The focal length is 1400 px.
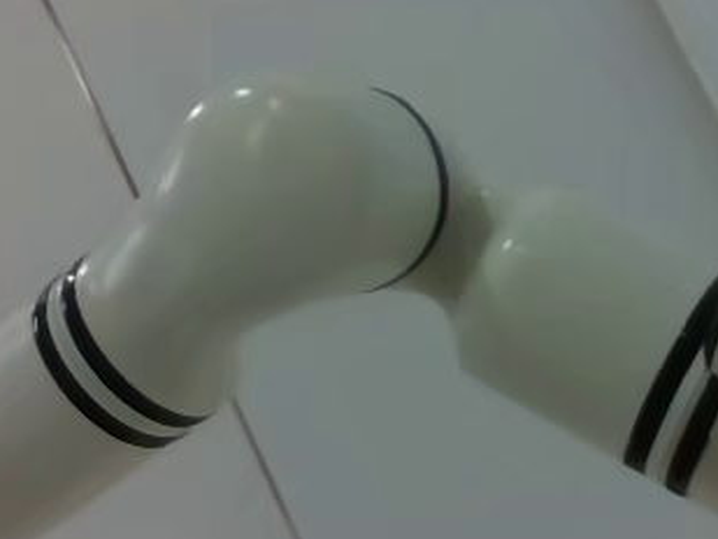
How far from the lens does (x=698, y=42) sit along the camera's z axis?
96.4 centimetres

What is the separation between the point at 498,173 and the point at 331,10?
0.517 ft

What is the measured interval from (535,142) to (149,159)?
0.26m

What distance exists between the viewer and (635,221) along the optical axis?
0.94 meters

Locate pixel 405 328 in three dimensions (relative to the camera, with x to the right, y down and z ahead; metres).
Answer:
(0.030, 0.038, 0.908)

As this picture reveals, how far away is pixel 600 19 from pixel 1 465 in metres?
0.66

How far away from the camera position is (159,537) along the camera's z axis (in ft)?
2.83

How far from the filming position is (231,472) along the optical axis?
2.872 feet

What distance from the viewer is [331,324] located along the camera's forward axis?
0.91 m

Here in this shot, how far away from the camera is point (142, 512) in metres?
0.86

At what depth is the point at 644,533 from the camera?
34.78 inches

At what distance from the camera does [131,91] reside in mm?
940

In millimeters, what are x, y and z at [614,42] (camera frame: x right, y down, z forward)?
(178, -158, 978)

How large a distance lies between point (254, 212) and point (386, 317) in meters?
0.53

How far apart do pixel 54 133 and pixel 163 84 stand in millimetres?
76

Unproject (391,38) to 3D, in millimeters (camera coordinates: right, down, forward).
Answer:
(22, -157, 964)

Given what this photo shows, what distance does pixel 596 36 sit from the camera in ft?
3.21
